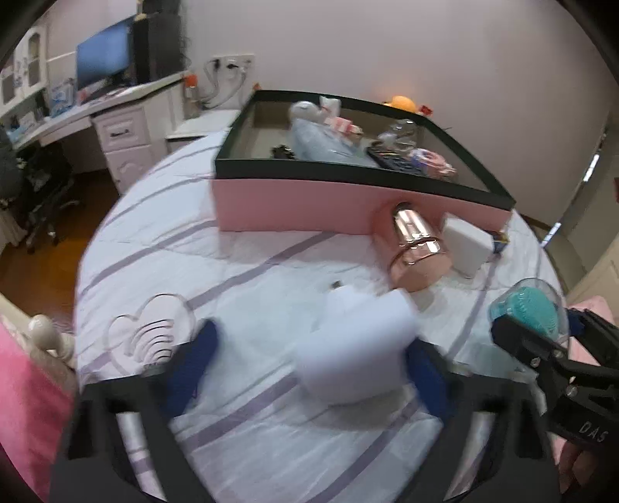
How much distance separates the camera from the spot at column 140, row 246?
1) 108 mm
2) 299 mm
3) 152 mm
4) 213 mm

3)

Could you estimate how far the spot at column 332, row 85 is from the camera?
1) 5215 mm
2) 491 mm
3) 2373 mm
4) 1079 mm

4)

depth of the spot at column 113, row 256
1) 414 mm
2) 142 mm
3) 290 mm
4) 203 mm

2)

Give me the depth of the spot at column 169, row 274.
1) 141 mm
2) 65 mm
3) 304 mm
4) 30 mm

1)

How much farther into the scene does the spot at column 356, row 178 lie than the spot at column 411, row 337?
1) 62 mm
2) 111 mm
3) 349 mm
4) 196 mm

1)

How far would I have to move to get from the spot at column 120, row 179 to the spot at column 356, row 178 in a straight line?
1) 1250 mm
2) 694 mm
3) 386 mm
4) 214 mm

1)

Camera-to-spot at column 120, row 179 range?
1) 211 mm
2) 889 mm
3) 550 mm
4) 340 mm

2)

